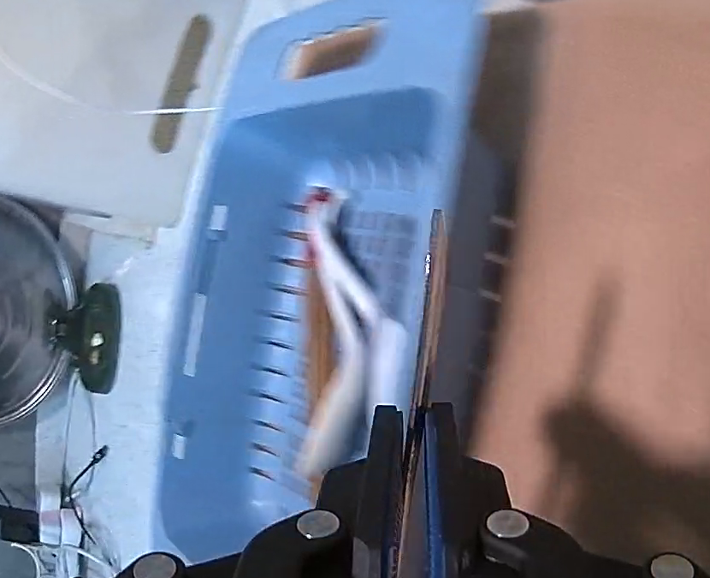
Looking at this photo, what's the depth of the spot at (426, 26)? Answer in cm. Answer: roughly 19.9 centimeters
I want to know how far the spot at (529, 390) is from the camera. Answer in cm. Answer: roughly 20.6 centimeters
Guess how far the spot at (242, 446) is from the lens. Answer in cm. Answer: roughly 33.6 centimeters
